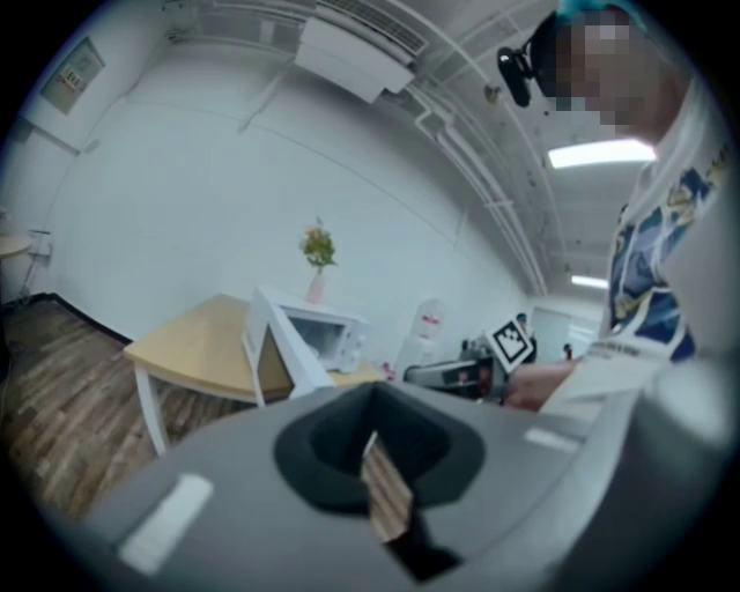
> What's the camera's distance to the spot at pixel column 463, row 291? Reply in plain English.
Approximately 2.34 m.
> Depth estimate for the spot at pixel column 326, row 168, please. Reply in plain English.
It's about 1.29 m away.
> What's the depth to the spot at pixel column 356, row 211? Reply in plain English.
About 1.48 m from the camera.
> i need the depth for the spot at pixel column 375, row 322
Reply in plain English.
Around 1.73 m.
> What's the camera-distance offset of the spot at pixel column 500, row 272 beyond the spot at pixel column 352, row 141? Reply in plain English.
Depth difference is 1.53 m.
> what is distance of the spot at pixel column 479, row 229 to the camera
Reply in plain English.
2.38 m from the camera.
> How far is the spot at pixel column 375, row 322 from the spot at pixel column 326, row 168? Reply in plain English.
Close to 1.50 m.
